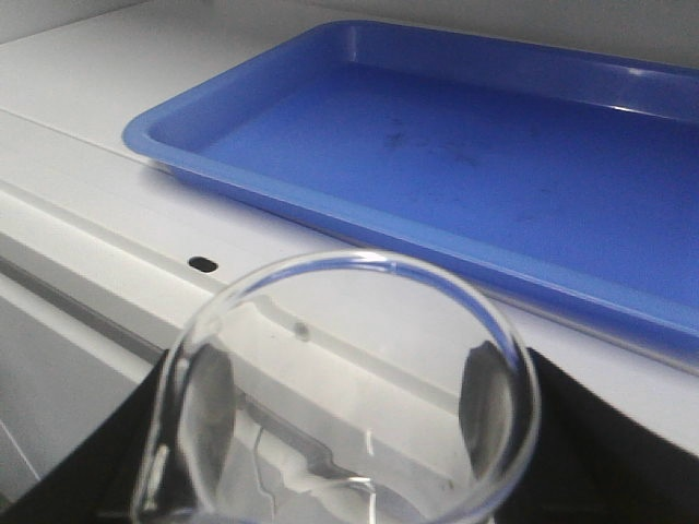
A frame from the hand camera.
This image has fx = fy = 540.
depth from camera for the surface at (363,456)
roughly 7.7 in

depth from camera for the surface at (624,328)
roughly 8.4 in

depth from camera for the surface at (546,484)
roughly 3.1 in

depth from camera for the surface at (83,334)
roughly 12.3 in

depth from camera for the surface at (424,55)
roughly 17.2 in

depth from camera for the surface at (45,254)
roughly 10.6 in

